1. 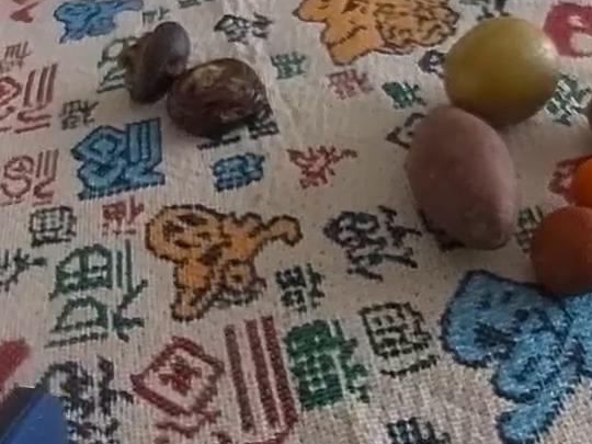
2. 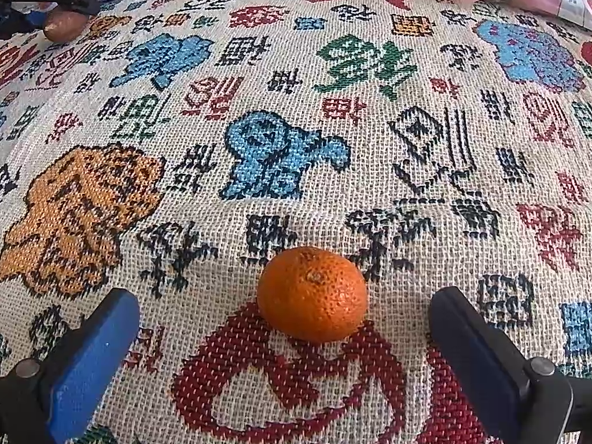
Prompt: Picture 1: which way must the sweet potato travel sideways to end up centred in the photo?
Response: left

